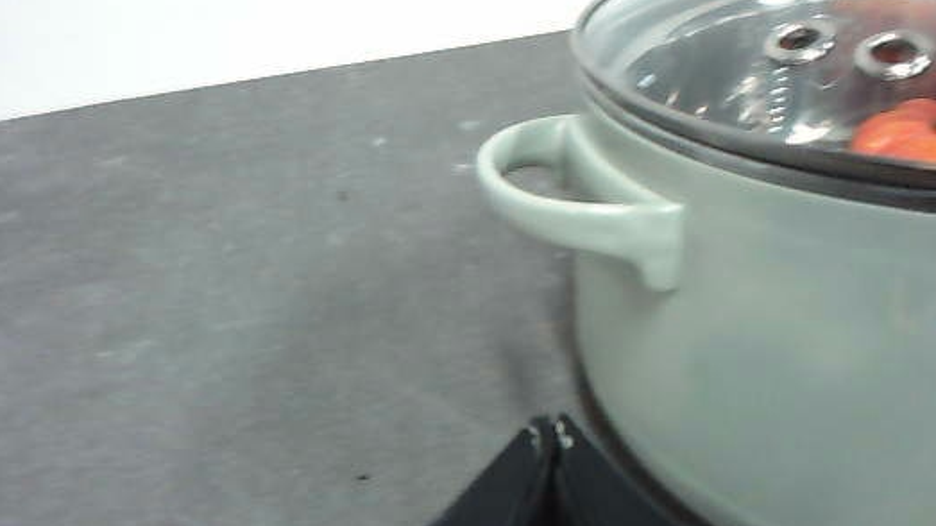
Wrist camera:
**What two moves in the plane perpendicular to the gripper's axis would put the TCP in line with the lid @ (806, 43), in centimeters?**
right 10 cm / up 5 cm

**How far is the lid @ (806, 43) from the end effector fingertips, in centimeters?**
around 24 cm

